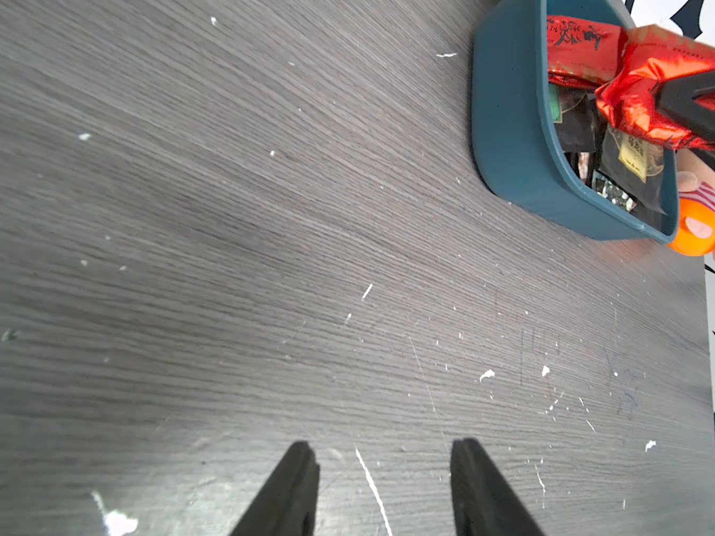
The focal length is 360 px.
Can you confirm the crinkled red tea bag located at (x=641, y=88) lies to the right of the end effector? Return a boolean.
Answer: true
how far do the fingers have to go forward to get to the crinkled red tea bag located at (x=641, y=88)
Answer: 17.0 cm
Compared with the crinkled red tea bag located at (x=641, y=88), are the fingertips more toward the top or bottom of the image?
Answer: bottom
